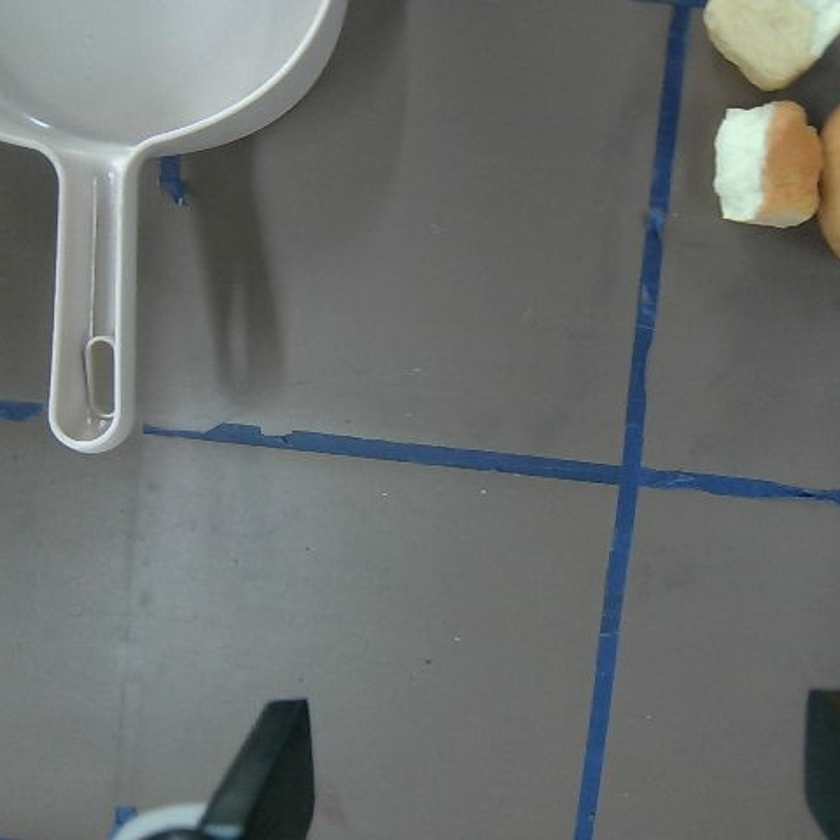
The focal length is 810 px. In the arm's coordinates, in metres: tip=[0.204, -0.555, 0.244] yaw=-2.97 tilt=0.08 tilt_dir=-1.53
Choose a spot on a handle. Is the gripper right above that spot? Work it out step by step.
Handle: pixel (97, 217)
Spot straight below the gripper: (512, 513)
Gap right in the image ≈ -0.172 m
Gap up in the image ≈ 0.139 m
Image right, in the arm's axes = (cos(yaw), sin(yaw)) = (cos(-2.97), sin(-2.97)) = (-0.985, -0.171)
Image up, in the arm's axes = (-sin(yaw), cos(yaw)) = (0.171, -0.985)
Move = gap right * image right + gap up * image up = -0.172 * (-0.985, -0.171) + 0.139 * (0.171, -0.985) = (0.193, -0.108) m
Goal = tip + move = (0.204, -0.555) + (0.193, -0.108) = (0.397, -0.663) m
Length of the move = sqrt(0.193^2 + (-0.108)^2) = 0.221 m
Lined up (within 0.02 m)? 0.221 >= 0.02, so no
